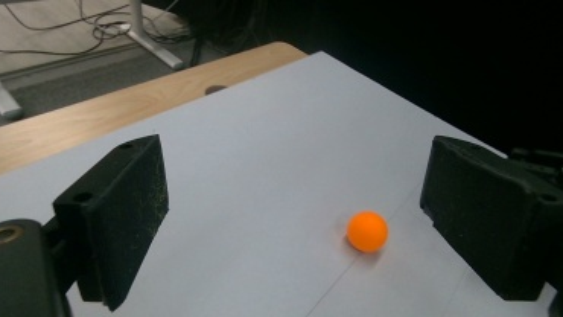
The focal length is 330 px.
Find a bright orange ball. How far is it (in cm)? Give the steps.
Location: (367, 233)
Edges: (367, 211), (367, 252)
Apparent span = 252 - 211 = 41 px
Actual span ≈ 4.0 cm
Distance = focal length · actual span / apparent span = 330 · 4.0 / 41 = 32.2 cm
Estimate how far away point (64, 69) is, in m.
1.620
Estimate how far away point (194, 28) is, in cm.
209.6
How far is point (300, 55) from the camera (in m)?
0.680
